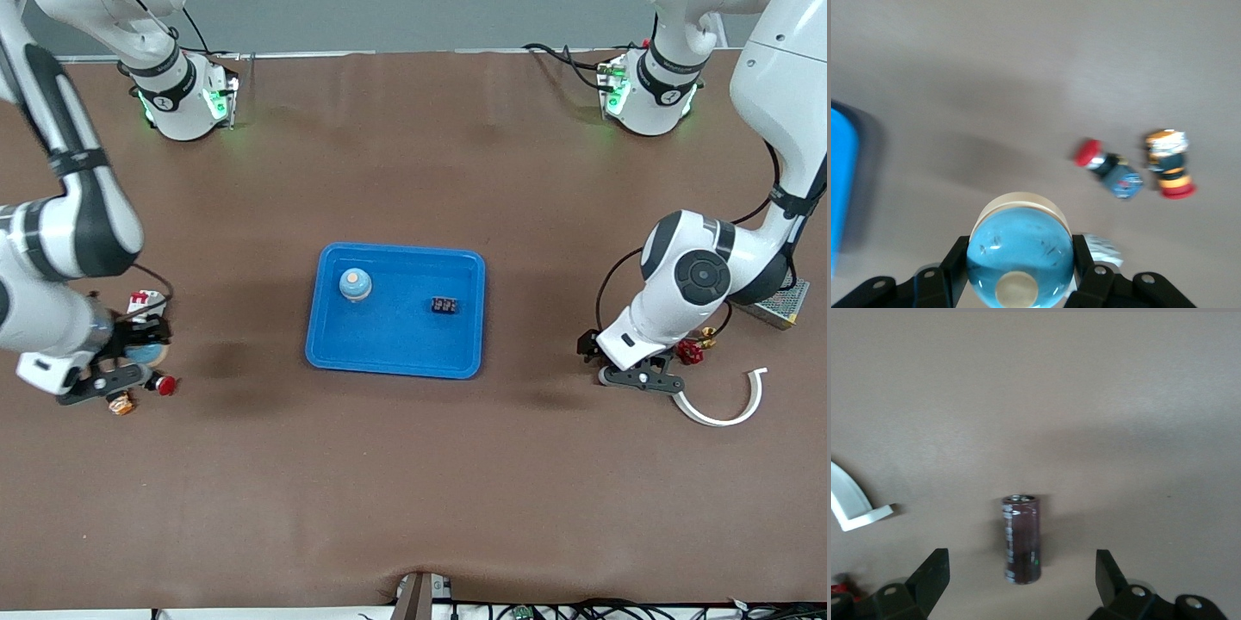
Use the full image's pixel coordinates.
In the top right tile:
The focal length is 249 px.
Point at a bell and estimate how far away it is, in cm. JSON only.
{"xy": [1019, 254], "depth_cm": 11.5}
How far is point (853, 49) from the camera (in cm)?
28.8
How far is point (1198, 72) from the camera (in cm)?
27.8
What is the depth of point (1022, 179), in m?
0.322
